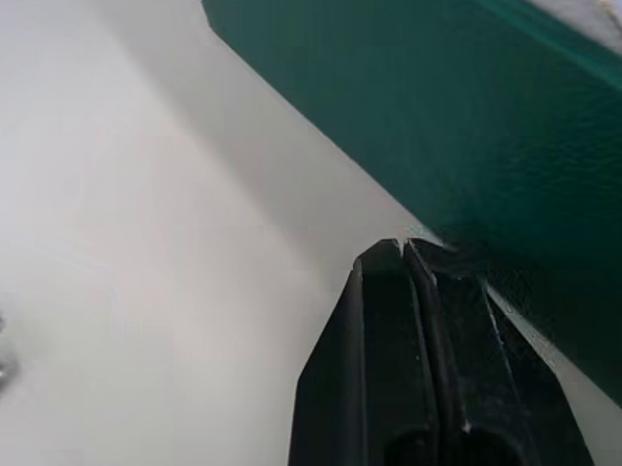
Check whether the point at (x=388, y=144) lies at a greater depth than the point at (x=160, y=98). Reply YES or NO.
NO
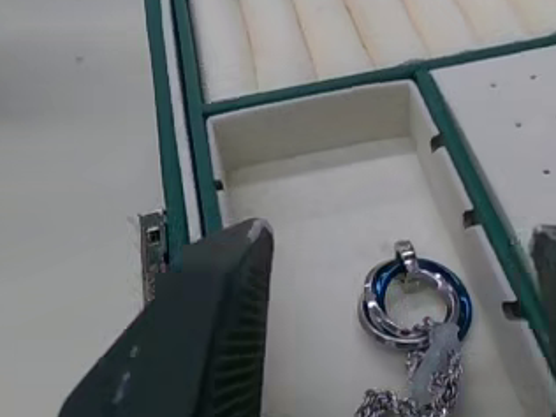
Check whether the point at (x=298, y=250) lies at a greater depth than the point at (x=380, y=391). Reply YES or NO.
YES
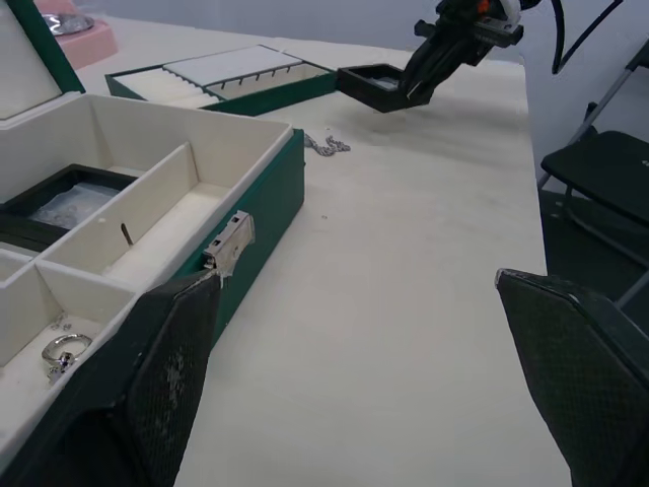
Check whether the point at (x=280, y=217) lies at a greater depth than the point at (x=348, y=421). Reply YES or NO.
YES
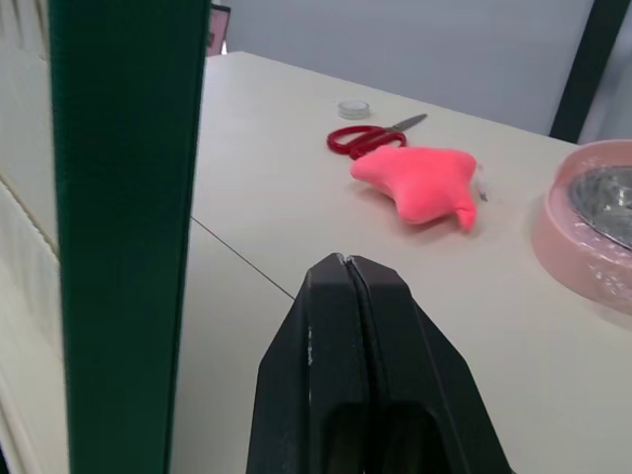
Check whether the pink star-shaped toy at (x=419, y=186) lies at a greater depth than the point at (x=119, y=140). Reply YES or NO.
YES
